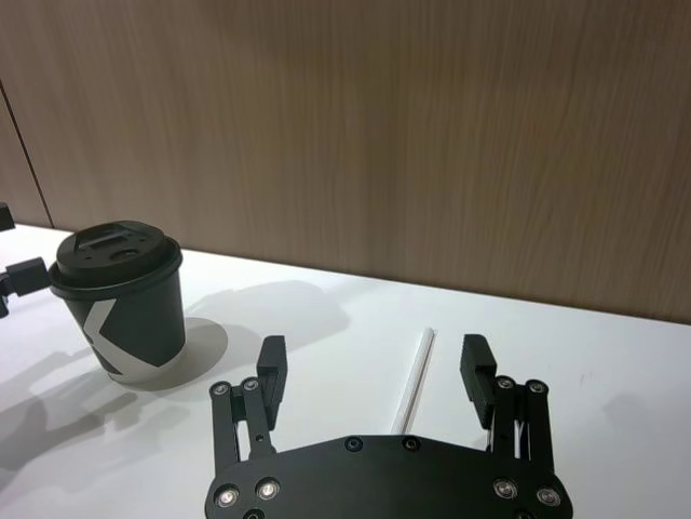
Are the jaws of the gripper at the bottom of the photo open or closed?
Open, holding nothing
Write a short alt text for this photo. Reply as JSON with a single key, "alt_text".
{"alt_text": "A black robot gripper over a white surface with a thin white stick and a dark lidded paper cup, in front of a wood-grain panel."}
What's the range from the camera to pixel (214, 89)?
17.8 inches
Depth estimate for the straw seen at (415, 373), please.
13.3 inches
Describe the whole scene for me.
A black gripper reaches in from the bottom over a white surface, with a thin white stick lying beyond it. To the left stands a dark takeaway cup with a black lid and a pale angular design, and part of another black device shows at the left edge. A brown wood-grain panel fills the background.
